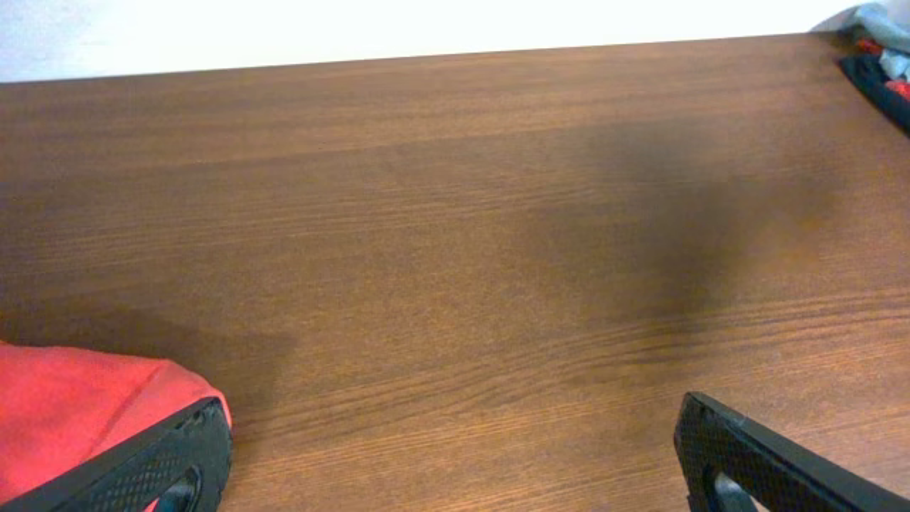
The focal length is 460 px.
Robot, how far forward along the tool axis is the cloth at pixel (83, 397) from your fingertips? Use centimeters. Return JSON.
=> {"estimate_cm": 13.6}
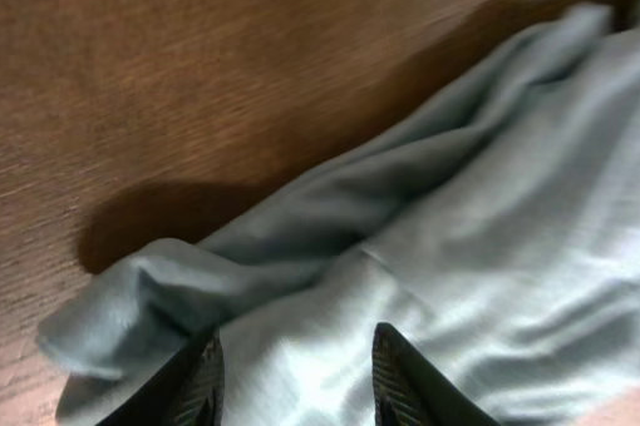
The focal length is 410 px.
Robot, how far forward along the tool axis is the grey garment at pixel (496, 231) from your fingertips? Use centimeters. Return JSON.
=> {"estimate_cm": 4.6}
